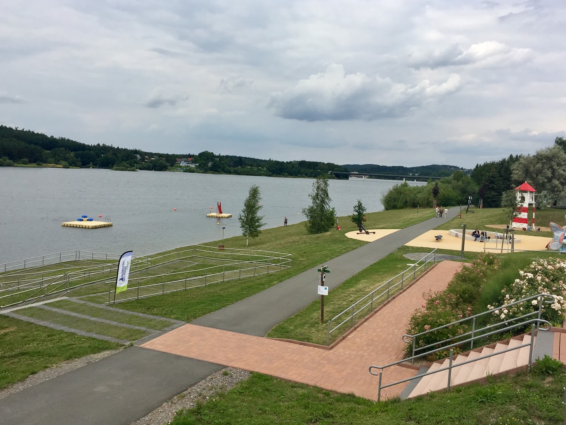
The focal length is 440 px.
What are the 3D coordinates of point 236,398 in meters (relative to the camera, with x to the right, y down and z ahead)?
(-1.03, 4.08, 9.74)

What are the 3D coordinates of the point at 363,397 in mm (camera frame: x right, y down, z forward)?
(1743, 4037, 9751)

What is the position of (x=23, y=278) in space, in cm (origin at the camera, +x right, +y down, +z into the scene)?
(-1598, 404, 2690)

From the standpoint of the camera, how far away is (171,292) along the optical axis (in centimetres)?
1963

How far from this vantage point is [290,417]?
878 centimetres

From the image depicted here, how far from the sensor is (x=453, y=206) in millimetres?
79568

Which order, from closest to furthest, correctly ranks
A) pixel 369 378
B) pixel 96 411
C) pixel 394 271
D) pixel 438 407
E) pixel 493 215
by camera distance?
1. pixel 438 407
2. pixel 96 411
3. pixel 369 378
4. pixel 394 271
5. pixel 493 215

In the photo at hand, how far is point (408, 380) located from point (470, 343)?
11.0 feet

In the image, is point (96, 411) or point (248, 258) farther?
point (248, 258)

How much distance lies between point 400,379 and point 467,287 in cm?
528

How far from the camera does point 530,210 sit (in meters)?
47.2

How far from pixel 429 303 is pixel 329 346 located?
3.15 metres

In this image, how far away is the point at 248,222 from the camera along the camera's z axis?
4207cm

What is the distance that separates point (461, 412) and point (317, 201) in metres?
37.5

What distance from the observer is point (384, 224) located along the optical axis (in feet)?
164

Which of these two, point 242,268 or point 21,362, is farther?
point 242,268

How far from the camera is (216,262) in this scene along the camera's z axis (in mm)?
27246

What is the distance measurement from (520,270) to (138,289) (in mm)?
13681

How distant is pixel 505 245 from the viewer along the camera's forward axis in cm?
3157

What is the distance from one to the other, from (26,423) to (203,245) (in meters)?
31.3

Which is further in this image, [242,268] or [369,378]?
[242,268]

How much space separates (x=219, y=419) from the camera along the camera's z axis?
879cm

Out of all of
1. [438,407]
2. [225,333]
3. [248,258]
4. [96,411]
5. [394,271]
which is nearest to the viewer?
[438,407]
